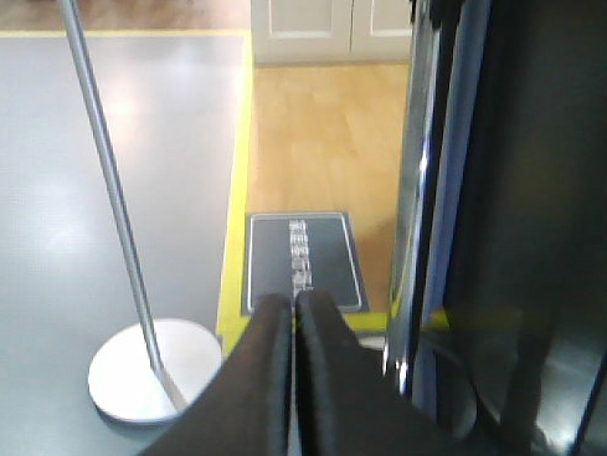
- Going by depth from the camera, is point (86, 362) the nearer one relative to point (525, 0)? True or false?
- False.
- How far away does point (235, 295) sit from the point where this was shot? In millimeters, please.
- Around 1569 mm.
- camera to point (438, 148) longer than camera to point (595, 3)? True or false?
- True.
- Can you tell if point (150, 360) is closer to the camera than point (513, 189)? True or false?
- False.
- Distance of point (438, 148) relative to point (595, 3)? In millimeters, please.
- Around 281 mm.
